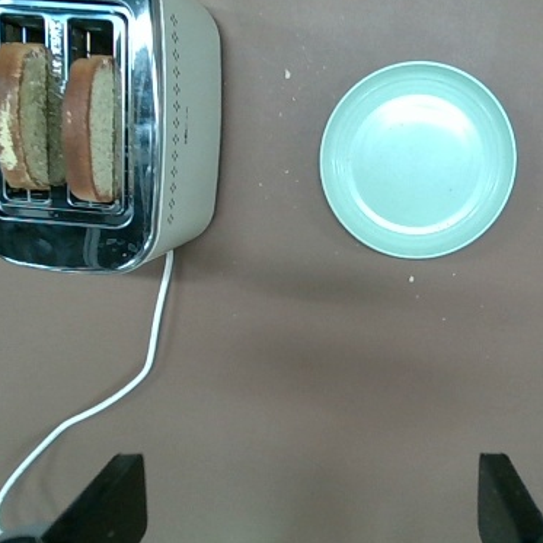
**Question:** Which way should the bread slice near (90,96) slide to get closer to the centre of the photo, left or right?
**Answer:** right

**Question:** If the photo were rotated 180 degrees, which side would the bread slice near (90,96) end up on, left or right?
**Answer:** right

